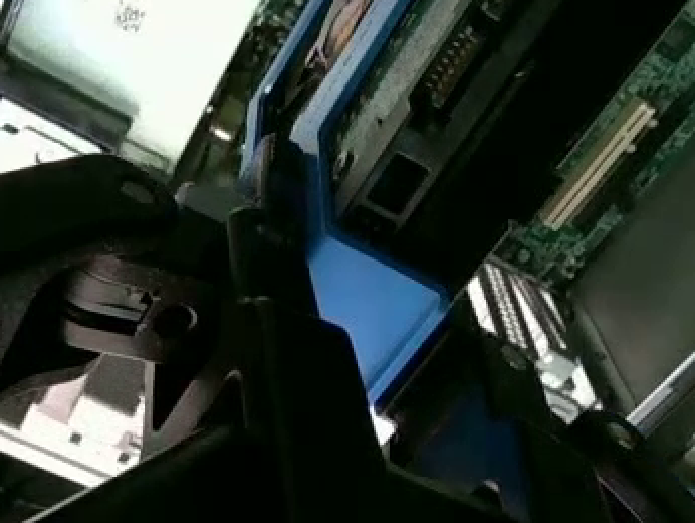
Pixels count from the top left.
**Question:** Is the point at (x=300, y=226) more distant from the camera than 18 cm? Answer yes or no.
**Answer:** no

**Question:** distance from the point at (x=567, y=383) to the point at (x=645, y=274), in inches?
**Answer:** 3.0 in

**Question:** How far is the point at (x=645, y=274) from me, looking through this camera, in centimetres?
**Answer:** 43.3 cm

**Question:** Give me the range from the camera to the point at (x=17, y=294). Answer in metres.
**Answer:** 0.088 m

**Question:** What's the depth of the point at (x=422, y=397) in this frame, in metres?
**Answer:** 0.135 m

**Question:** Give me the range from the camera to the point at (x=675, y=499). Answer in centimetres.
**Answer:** 11.5 cm

